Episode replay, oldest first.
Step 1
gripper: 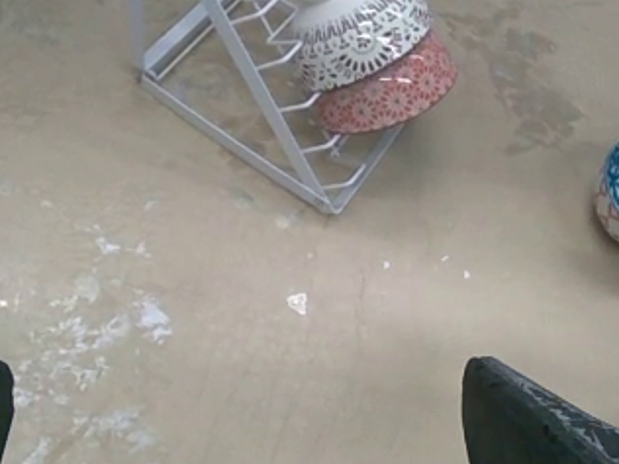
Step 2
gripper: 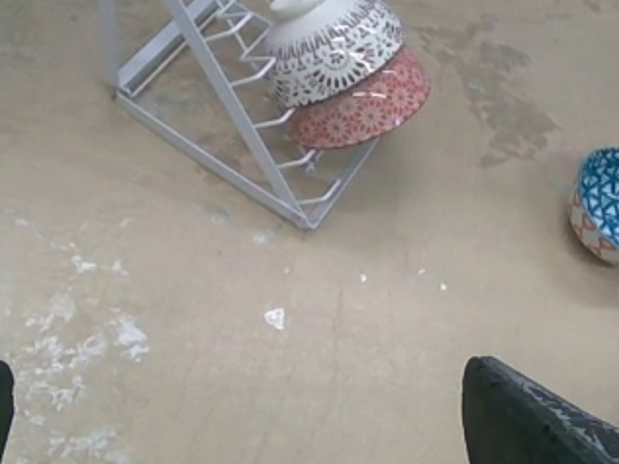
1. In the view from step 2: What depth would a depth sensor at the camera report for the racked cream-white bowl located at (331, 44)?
~52.4 centimeters
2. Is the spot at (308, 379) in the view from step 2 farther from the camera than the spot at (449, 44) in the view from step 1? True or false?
False
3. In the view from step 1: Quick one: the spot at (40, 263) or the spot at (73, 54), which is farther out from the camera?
The spot at (73, 54)
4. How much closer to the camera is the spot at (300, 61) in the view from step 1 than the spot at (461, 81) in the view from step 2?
21.5 centimeters
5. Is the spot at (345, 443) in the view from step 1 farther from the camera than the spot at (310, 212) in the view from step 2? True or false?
False
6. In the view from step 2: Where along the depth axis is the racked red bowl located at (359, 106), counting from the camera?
~54.4 centimeters
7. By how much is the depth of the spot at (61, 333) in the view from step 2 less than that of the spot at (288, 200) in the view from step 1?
9.9 centimeters
